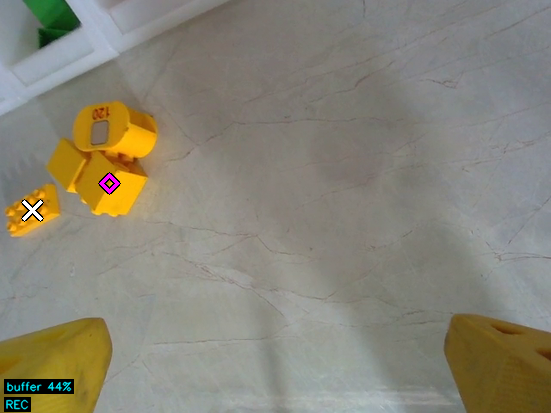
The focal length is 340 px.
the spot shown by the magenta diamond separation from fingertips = 21 centimeters
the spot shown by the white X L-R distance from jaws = 23 centimeters left
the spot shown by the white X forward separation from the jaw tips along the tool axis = 22 centimeters
